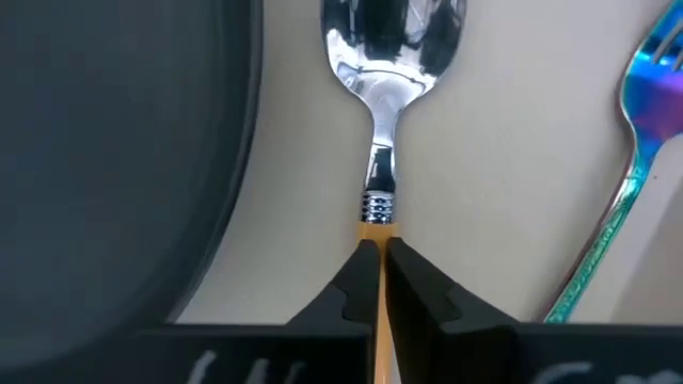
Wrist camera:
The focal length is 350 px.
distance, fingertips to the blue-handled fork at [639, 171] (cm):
9
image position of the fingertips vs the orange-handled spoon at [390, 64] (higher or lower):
lower
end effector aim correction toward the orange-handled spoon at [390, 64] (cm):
0 to the right / 6 up
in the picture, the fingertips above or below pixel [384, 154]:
below
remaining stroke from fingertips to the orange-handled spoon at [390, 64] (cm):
2
